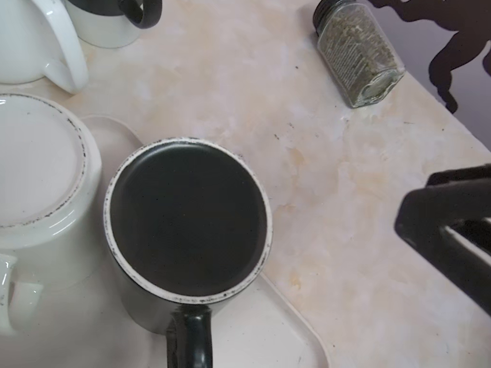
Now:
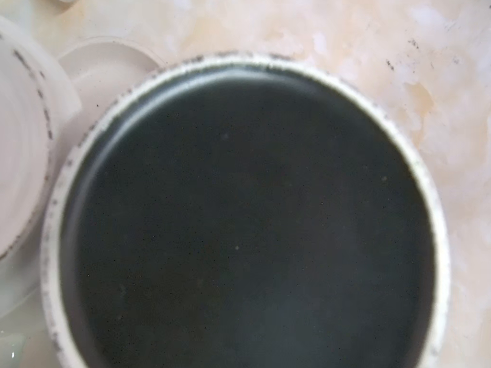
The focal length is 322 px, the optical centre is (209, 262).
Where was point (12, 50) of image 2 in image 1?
[67, 118]
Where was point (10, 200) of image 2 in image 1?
[65, 182]
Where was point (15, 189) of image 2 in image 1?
[67, 177]
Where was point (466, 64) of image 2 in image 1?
[323, 137]
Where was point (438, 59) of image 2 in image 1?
[305, 134]
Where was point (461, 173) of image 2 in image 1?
[323, 200]
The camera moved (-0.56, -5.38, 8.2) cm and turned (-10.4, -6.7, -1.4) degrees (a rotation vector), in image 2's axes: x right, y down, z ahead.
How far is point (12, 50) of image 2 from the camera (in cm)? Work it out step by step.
Match in image 1: (67, 118)
Lens distortion: small, but non-square pixels can throw off triangulation
Depth ≈ 7.7 cm
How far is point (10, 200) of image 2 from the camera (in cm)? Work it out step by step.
Match in image 1: (65, 182)
Lens distortion: small, but non-square pixels can throw off triangulation
Depth ≈ 7.3 cm
